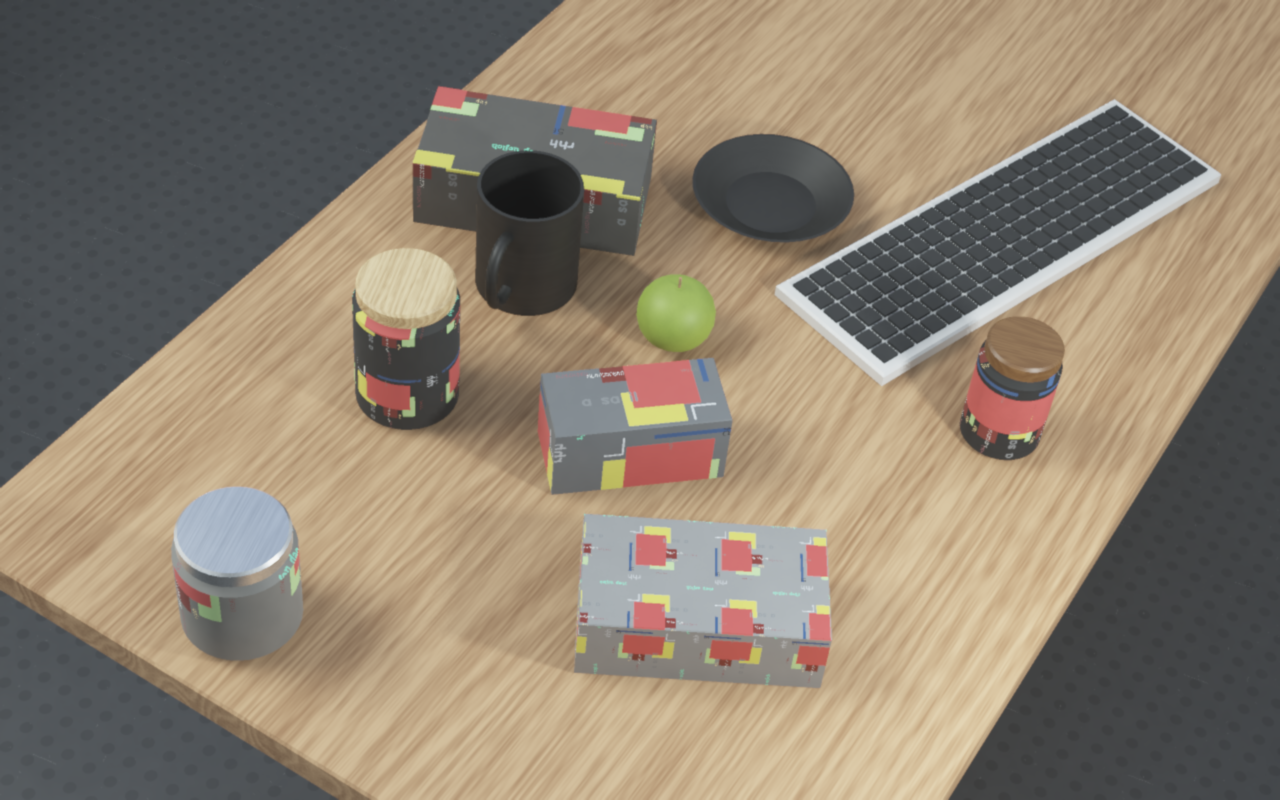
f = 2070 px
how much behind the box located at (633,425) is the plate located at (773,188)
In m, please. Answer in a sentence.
It's 0.29 metres farther away.
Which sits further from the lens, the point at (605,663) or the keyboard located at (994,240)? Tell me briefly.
Looks like the keyboard located at (994,240).
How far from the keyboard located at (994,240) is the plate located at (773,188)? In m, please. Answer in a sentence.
They're about 0.20 metres apart.
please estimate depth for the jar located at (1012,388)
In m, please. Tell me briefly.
Roughly 1.58 metres.
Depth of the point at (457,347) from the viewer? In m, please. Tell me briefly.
Approximately 1.59 metres.
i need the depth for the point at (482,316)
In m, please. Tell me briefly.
About 1.71 metres.
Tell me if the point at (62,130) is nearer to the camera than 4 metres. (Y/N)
Y
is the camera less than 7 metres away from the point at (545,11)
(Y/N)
Y
